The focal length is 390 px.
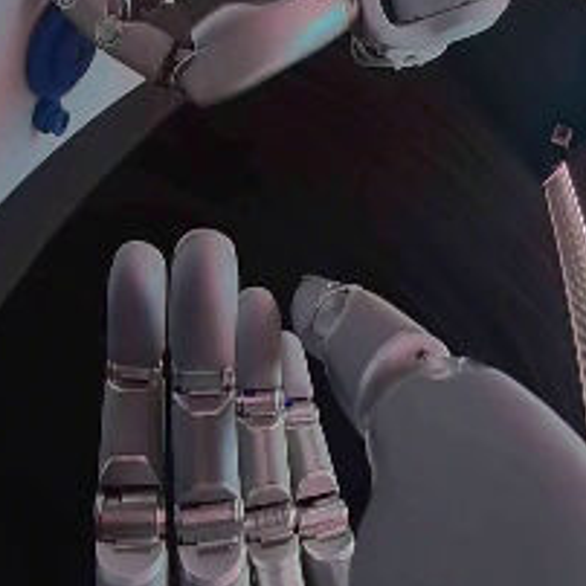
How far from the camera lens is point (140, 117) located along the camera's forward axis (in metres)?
0.453

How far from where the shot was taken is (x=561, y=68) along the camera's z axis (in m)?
2.423

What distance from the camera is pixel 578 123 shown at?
2.575 metres

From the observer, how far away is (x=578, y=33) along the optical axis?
224.3 cm

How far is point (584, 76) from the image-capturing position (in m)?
2.382

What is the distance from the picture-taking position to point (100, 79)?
0.313 m
